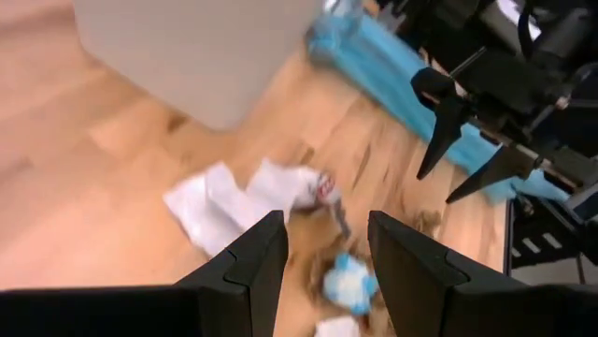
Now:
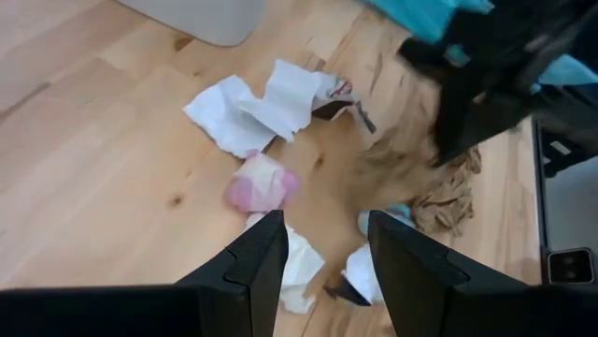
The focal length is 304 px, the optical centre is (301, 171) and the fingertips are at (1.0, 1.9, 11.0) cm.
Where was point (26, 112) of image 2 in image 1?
[3, 191]
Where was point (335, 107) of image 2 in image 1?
[316, 204]
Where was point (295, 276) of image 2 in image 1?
out of view
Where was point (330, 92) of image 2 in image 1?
[312, 188]
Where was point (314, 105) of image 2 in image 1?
[295, 202]
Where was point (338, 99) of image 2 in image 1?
[319, 197]
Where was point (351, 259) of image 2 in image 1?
out of view
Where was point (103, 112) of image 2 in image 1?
[79, 196]
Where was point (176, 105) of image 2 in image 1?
[156, 192]
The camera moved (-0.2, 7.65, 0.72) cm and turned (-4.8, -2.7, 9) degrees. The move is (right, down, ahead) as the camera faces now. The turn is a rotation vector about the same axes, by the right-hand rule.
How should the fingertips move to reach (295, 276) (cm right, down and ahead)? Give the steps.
Same point in image 1: out of view, so can't triangulate
Depth by eye ≈ 22.8 cm
Right of the camera = (x - centre x) × depth / focal length = (295 - 301) × 22.8 / 304 = -0.5 cm
Down from the camera = (y - centre y) × depth / focal length = (276 - 171) × 22.8 / 304 = 7.9 cm
Offset = (right, down, depth) - fingertips = (-0.5, 7.9, 22.8) - (1.0, 1.9, 11.0) = (-1.5, 6.0, 11.8) cm
Is that point where the fingertips would close? no
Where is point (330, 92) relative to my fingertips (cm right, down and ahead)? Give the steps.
Same point in image 1: (312, 188)
Lens distortion: small
With the camera's turn undone = (312, 188) rotated by (4.8, 2.7, -9) degrees = (327, 160)
Shift in y = 160 - 92 = 68 px
Pixels from centre = 160 - 171 = -11 px
Depth = (focal length × move down - pixels from centre × move ahead) / shift = (304 × 7.65 - (-11) × 0.72) / 68 = (2325.6 - (-7.92)) / 68 = 2333.52 / 68 = 34.3 cm
Right of the camera = (x - centre x) × depth / focal length = (330 - 301) × 34.3 / 304 = 3.3 cm
Down from the camera = (y - centre y) × depth / focal length = (92 - 171) × 34.3 / 304 = -8.9 cm
Offset = (right, down, depth) - fingertips = (3.3, -8.9, 34.3) - (1.0, 1.9, 11.0) = (2.3, -10.8, 23.3) cm
Is that point where the fingertips would close? no
